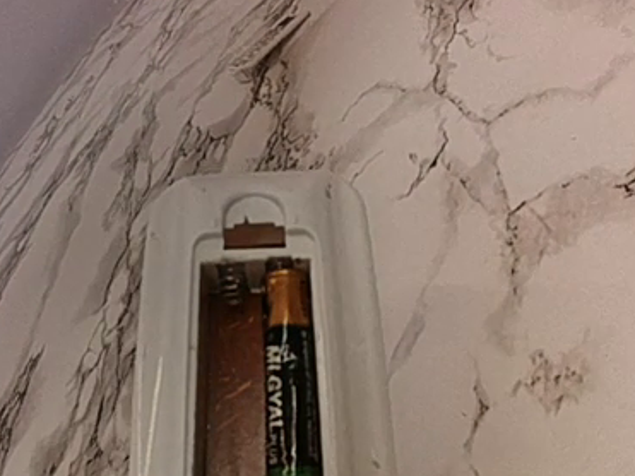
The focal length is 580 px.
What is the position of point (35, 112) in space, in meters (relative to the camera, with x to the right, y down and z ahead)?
(-0.328, -0.153, 0.613)

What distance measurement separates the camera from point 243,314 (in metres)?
0.114

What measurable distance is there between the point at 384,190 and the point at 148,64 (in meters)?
0.315

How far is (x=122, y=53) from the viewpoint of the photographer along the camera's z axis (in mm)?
515

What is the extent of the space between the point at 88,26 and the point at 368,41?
553 millimetres

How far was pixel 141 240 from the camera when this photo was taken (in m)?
0.267

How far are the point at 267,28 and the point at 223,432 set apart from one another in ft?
0.958

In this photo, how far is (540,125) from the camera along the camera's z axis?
0.562ft

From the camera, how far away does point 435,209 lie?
0.575 ft

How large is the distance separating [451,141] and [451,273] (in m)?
0.054

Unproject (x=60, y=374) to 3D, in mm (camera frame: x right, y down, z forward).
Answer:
(-115, 61, 237)

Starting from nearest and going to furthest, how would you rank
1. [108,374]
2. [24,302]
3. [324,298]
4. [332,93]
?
[324,298] < [108,374] < [332,93] < [24,302]

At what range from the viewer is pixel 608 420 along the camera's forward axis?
0.360 feet

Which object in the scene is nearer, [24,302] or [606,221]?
[606,221]

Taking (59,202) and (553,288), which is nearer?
(553,288)

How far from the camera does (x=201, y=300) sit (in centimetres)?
10.9

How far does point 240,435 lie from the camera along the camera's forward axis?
0.326ft

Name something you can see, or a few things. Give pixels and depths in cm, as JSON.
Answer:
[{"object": "white remote control", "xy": [262, 454], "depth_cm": 9.7}]
